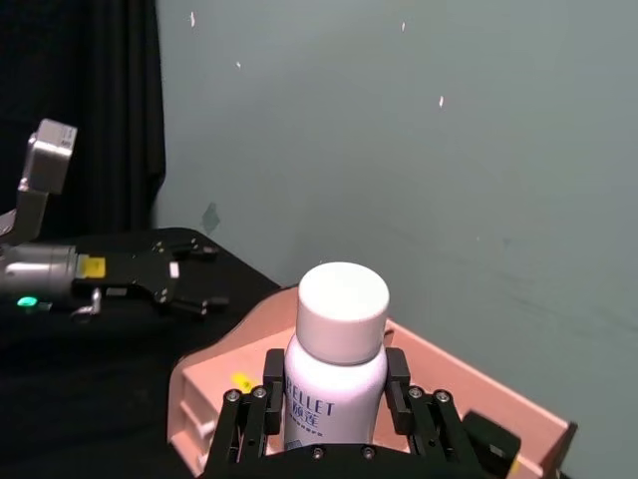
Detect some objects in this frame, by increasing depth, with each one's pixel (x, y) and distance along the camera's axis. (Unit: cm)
1. pink plastic bin: [198, 383]; 34.4 cm
2. black curtain: [93, 66]; 87.9 cm

